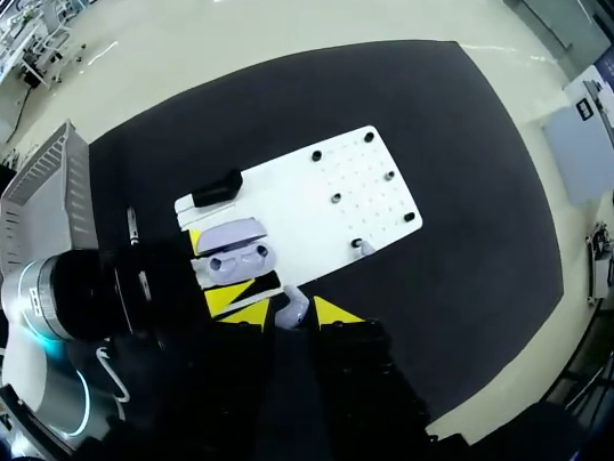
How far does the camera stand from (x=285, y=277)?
281 millimetres

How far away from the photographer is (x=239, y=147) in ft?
1.001

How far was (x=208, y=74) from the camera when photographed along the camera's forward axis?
32.4 cm

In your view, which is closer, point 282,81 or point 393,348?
point 393,348

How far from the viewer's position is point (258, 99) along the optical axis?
0.318 meters

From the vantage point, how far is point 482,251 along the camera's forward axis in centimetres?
30.5

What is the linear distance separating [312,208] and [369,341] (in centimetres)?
22.4

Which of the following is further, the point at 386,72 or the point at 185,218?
the point at 386,72

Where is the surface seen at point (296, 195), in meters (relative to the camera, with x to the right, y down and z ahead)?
(-0.013, -0.043, 0.295)

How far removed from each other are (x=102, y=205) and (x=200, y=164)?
0.626ft

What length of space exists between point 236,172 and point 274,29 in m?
0.355

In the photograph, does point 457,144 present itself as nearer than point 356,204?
No

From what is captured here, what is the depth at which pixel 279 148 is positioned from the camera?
1.008 ft

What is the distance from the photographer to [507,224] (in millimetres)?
314

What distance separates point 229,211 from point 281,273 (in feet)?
0.322

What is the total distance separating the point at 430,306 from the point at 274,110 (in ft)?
1.164

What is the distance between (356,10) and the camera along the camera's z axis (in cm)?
38.4

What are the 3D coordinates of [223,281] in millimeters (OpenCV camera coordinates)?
(-57, 35, 156)

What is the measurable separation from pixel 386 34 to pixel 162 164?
502 millimetres

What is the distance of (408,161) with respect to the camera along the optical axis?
12.42 inches

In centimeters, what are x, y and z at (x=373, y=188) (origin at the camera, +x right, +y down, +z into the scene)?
(8.7, -5.3, 30.2)
